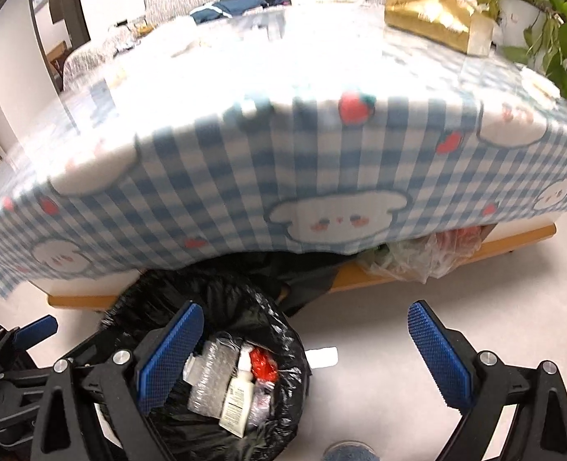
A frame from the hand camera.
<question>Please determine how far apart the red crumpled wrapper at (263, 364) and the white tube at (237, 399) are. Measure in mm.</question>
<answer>approximately 81 millimeters</answer>
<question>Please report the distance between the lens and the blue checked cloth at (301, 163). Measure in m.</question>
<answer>approximately 0.163 meters</answer>
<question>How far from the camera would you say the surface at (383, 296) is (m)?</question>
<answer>approximately 0.519 meters</answer>
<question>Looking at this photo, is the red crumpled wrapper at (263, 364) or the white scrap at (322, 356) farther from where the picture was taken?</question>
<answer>the white scrap</answer>
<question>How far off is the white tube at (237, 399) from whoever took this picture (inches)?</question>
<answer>approximately 14.3 inches</answer>
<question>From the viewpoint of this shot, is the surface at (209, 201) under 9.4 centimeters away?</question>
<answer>no</answer>
